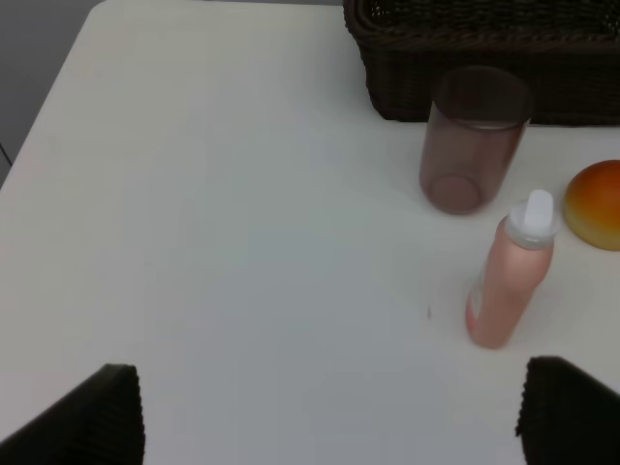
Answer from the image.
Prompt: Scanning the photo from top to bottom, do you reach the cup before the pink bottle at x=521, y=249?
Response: yes

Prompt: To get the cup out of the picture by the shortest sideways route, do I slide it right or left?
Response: right

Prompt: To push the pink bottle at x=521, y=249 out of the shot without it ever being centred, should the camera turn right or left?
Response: left

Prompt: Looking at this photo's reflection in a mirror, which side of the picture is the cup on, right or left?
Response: left

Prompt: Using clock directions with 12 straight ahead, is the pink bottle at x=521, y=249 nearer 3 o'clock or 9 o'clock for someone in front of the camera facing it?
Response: 9 o'clock

